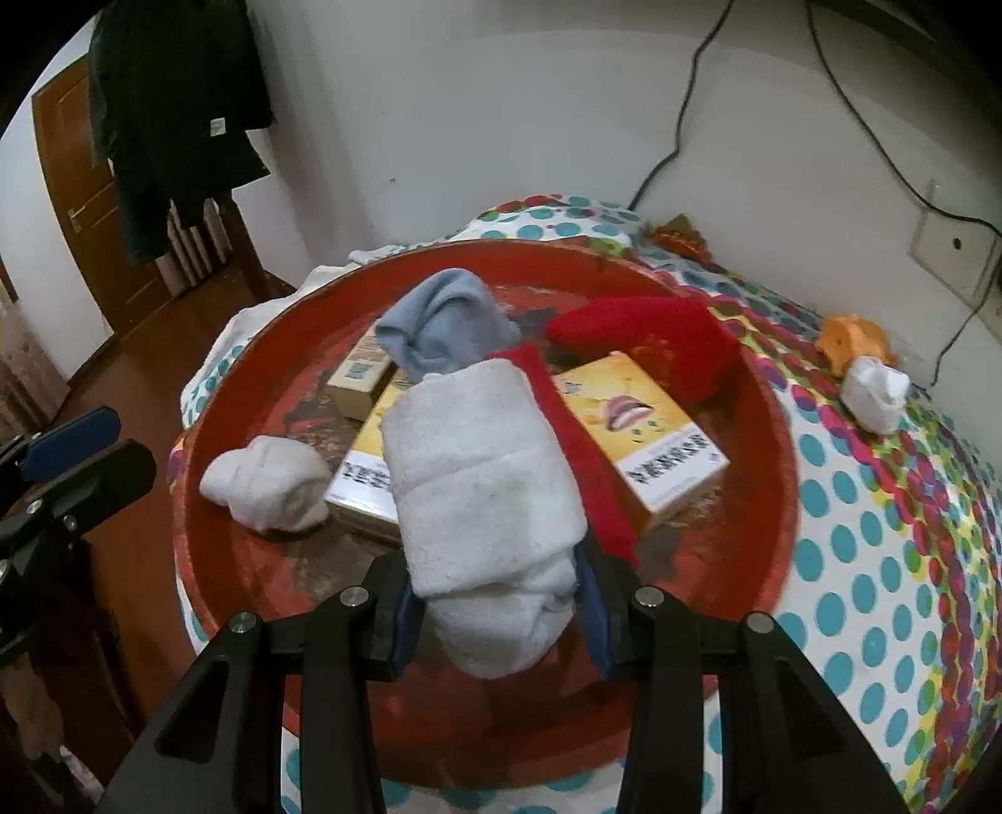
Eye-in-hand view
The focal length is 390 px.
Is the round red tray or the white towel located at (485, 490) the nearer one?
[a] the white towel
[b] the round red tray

[a]

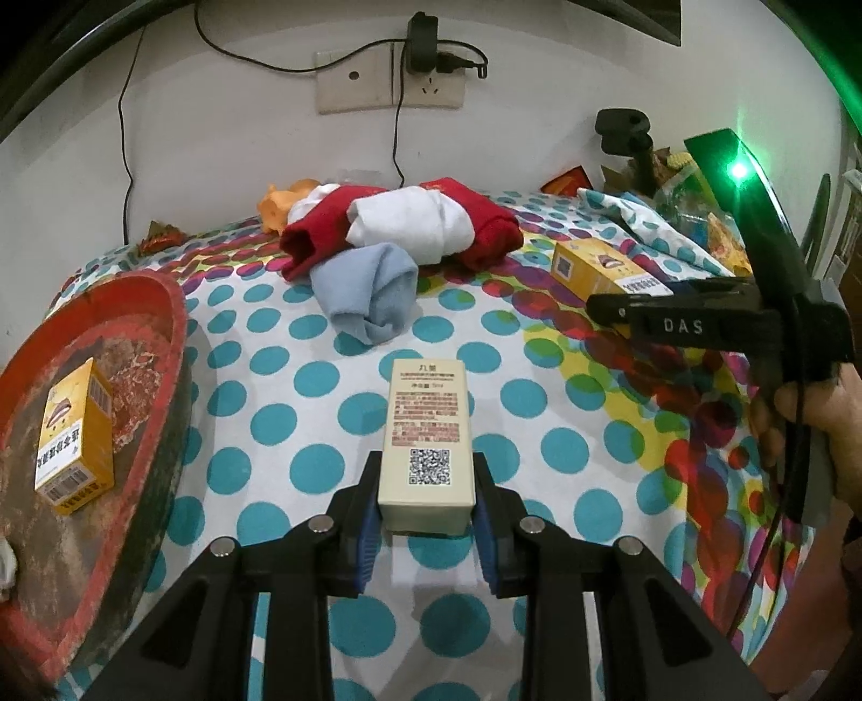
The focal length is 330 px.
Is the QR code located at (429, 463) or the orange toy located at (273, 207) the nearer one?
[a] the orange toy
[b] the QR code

[b]

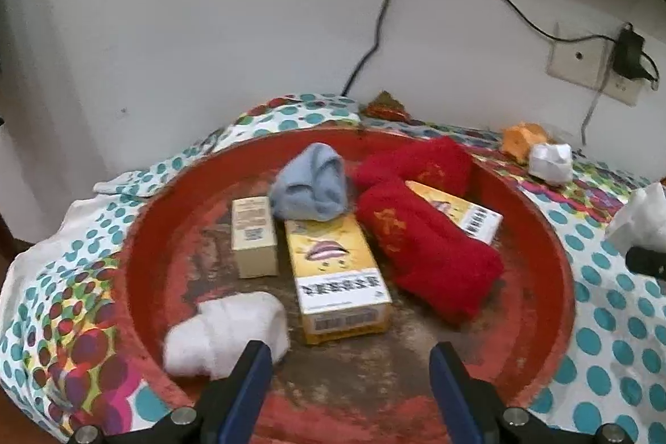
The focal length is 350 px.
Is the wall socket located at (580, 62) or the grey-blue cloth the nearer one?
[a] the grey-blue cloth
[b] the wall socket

[a]

